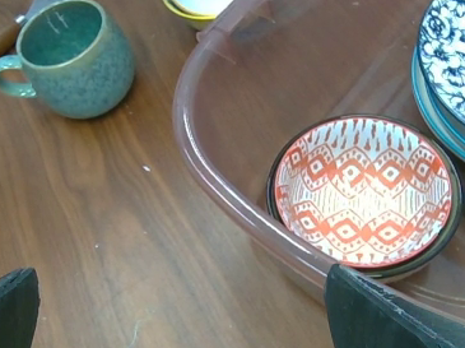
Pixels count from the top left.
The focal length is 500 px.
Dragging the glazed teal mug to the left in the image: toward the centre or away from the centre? Away from the centre
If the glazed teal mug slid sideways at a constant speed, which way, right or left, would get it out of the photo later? Right
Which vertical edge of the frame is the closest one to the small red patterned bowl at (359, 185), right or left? Right
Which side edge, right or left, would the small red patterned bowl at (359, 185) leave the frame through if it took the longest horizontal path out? Left
